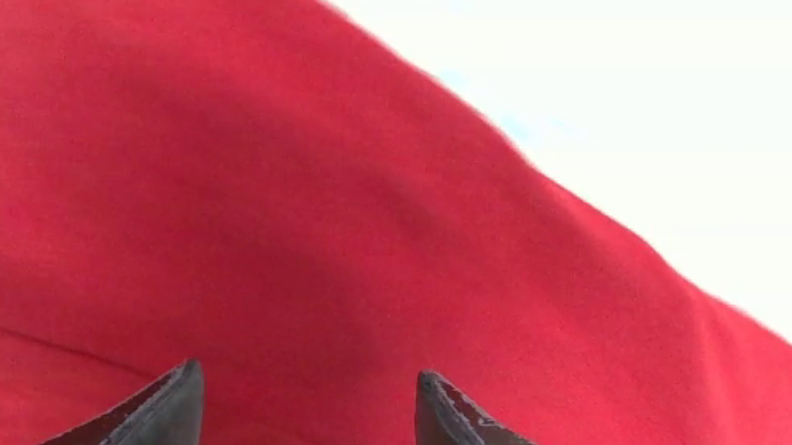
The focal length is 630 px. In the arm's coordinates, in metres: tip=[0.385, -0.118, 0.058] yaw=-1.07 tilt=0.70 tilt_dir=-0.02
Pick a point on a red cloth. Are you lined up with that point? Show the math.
Red cloth: pixel (117, 160)
Where the gripper would land if lowered straight down: (257, 328)
Gap right in the image: about -0.037 m
Gap up in the image: about 0.050 m
Image right, in the arm's axes = (cos(yaw), sin(yaw)) = (cos(-1.07), sin(-1.07)) = (0.480, -0.877)
Image up, in the arm's axes = (-sin(yaw), cos(yaw)) = (0.877, 0.480)
Move = gap right * image right + gap up * image up = -0.037 * (0.480, -0.877) + 0.050 * (0.877, 0.480) = (0.026, 0.056) m
New position = tip + move = (0.385, -0.118) + (0.026, 0.056) = (0.411, -0.062) m
Distance to move = sqrt(0.026^2 + 0.056^2) = 0.062 m
Lined up (within 0.02 m)? 0.062 >= 0.02, so no
